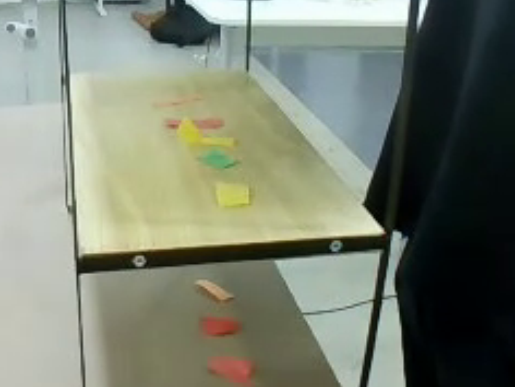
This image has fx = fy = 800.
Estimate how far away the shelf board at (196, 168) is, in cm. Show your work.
Actual size ≈ 19.0 cm
Endpoints: (75, 174), (324, 163)
Size in pixels = sqrt((324 - 75)^2 + (174 - 163)^2) = 249 px
Distance = focal length * actual size / size in pixels = 800 * 19.0 / 249 = 61.0 cm
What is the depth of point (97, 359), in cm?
64.5
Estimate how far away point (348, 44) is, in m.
1.822
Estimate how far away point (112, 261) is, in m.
0.499
